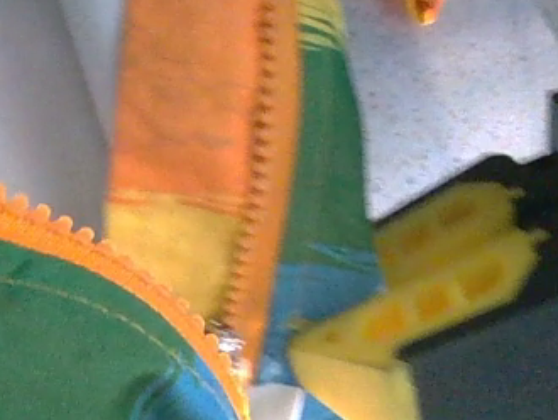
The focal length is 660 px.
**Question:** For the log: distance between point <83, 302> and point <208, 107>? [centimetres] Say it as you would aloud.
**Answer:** Seven centimetres

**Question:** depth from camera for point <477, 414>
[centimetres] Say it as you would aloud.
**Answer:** Fourteen centimetres

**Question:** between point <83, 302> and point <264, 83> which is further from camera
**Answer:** Point <264, 83>

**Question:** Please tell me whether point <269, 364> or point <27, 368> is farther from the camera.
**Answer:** Point <269, 364>

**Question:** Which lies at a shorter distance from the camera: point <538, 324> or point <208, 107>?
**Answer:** Point <538, 324>

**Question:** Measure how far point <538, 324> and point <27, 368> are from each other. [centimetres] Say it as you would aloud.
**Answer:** Nine centimetres

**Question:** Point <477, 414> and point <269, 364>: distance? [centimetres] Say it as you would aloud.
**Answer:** Five centimetres

